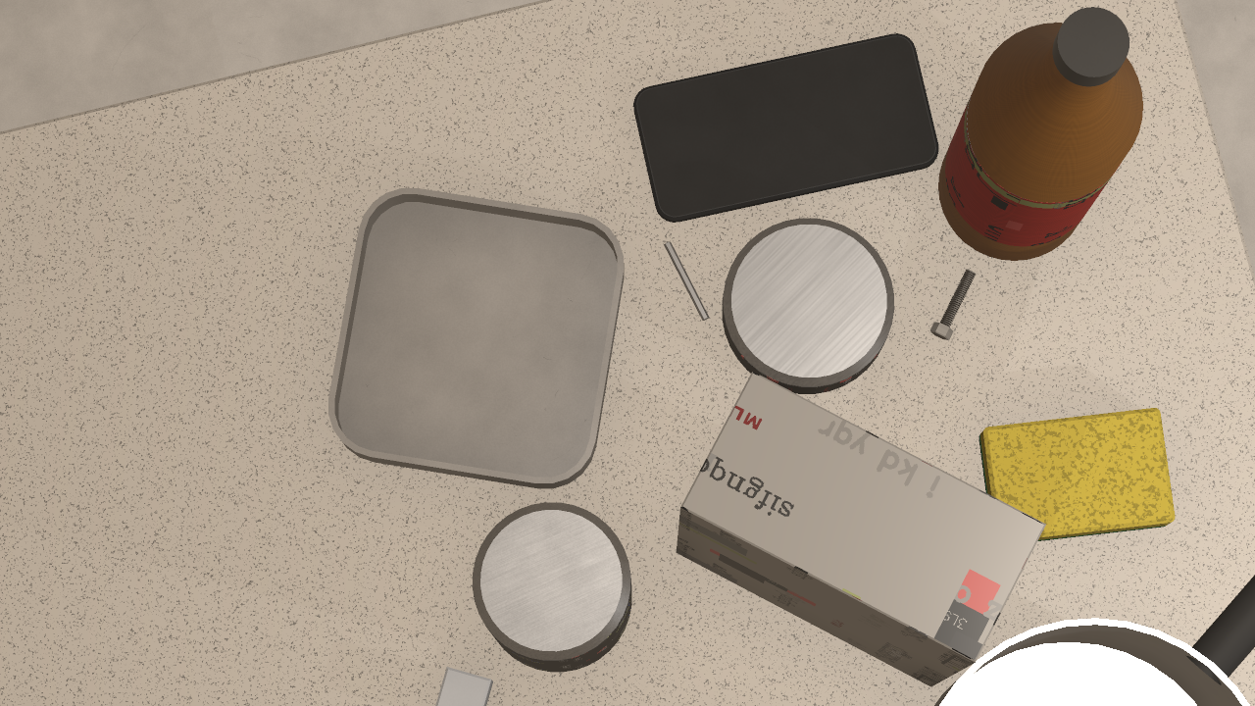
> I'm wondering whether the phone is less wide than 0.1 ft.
No.
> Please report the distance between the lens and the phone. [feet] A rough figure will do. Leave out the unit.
5
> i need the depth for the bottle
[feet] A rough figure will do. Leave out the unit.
5
